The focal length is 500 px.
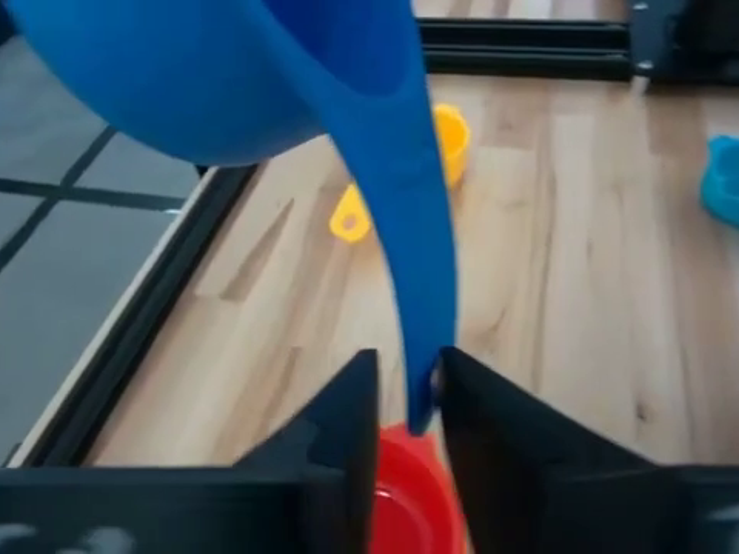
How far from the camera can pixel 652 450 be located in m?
0.265

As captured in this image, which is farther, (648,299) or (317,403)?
(648,299)

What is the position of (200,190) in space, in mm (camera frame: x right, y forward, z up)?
(-143, 420, 74)

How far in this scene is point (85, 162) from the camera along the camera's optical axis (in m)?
1.851

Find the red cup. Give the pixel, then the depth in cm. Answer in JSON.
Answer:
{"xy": [405, 485], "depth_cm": 22.9}

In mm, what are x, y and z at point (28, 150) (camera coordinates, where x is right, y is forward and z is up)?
(-1360, 1946, 506)

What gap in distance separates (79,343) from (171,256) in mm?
1132

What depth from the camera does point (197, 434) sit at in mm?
291

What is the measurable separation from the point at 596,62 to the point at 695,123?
10.9 centimetres

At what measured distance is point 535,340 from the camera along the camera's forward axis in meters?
0.315

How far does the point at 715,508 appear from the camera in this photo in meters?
0.036

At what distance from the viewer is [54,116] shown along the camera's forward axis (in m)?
2.105

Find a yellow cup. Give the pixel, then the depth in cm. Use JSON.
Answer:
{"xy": [453, 142], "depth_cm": 42.6}

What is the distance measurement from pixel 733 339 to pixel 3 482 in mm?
365

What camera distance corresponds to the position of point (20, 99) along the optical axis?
2.241 meters

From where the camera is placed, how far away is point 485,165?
431mm

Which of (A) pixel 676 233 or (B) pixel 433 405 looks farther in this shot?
(A) pixel 676 233

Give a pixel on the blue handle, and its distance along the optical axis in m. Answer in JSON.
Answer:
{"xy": [421, 387], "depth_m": 0.105}

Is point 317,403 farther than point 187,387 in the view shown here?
No

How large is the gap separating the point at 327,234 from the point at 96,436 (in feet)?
0.684
